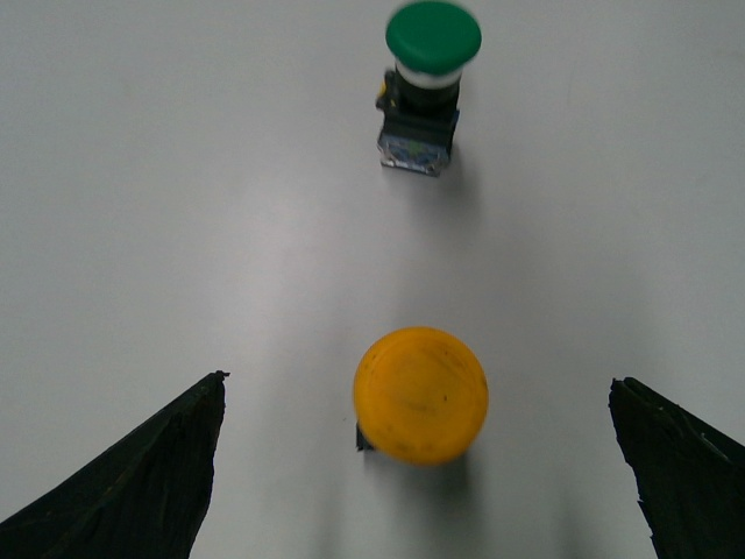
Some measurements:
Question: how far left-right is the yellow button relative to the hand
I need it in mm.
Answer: right: 5mm

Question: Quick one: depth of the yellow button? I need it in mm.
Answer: 126mm

